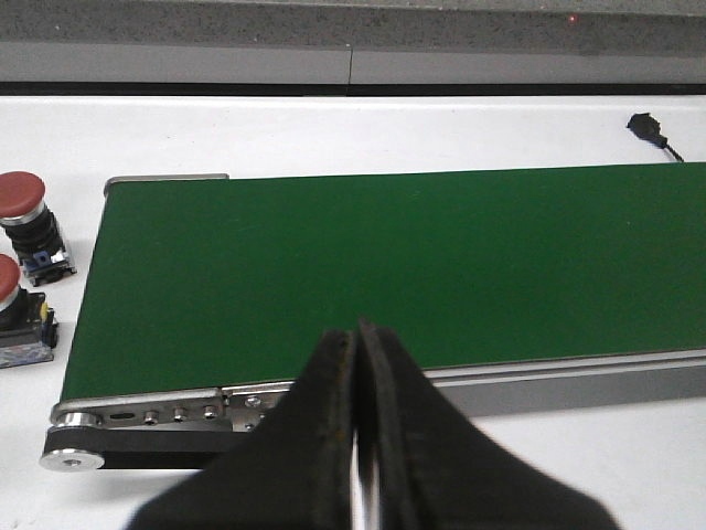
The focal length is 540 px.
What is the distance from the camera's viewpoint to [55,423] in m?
0.261

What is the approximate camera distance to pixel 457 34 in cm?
50.5

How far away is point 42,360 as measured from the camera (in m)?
0.344

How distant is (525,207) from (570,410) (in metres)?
0.137

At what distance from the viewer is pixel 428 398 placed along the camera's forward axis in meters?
0.083

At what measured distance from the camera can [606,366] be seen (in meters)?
0.308

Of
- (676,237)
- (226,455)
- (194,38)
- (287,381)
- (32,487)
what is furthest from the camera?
(194,38)

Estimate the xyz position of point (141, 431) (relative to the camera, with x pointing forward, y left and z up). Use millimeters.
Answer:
(266, 103, -93)

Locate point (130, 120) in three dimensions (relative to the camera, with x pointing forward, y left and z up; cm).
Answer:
(50.0, 20.5, 11.0)

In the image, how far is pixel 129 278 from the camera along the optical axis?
31.2 centimetres

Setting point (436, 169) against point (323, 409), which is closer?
point (323, 409)

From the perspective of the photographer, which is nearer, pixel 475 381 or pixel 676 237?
pixel 475 381

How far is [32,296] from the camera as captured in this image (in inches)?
12.94

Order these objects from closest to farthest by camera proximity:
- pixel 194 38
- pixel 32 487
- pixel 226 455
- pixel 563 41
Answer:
1. pixel 226 455
2. pixel 32 487
3. pixel 194 38
4. pixel 563 41

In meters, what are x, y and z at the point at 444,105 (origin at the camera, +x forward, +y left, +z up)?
(0.551, -0.091, 0.137)

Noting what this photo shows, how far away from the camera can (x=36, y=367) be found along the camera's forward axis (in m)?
0.344

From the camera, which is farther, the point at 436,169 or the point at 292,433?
the point at 436,169

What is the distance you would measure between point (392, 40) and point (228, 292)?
1.013 ft

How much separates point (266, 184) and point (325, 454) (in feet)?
1.025

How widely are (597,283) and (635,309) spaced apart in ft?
0.084

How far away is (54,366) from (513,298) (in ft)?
0.947

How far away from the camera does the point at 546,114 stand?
0.553 meters

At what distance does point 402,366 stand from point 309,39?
0.455 meters
